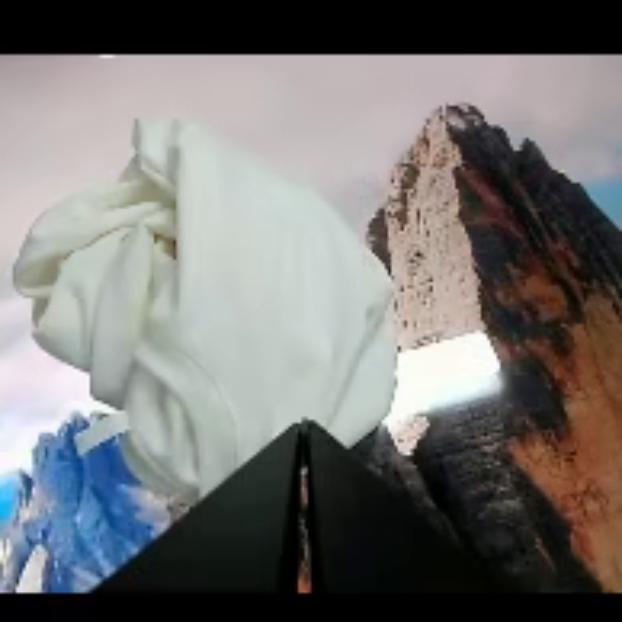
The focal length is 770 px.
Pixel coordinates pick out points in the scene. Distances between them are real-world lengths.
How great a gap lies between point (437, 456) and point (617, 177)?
33.1cm

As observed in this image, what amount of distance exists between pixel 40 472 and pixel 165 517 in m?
0.097

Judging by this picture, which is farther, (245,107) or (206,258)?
(245,107)

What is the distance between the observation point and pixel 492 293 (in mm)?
654

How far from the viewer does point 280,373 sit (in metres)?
0.537

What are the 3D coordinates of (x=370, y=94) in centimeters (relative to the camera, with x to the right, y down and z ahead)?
(5.6, -20.7, 74.5)

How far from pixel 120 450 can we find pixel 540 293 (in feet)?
1.207

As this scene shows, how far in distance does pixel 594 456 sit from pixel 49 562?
408 mm

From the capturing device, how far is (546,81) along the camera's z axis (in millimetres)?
777

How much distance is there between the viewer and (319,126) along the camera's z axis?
28.34 inches

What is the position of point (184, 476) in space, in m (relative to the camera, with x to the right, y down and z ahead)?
(-0.087, 0.113, 0.523)

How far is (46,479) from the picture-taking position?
54.6 centimetres

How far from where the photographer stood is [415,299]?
2.104 ft

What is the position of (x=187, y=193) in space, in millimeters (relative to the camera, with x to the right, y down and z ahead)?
(-89, -84, 555)

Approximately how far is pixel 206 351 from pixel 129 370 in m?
0.059

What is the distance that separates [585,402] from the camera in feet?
2.021

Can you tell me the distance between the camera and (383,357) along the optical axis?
1.956 ft

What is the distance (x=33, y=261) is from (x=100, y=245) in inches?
2.10

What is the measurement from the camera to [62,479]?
0.547m
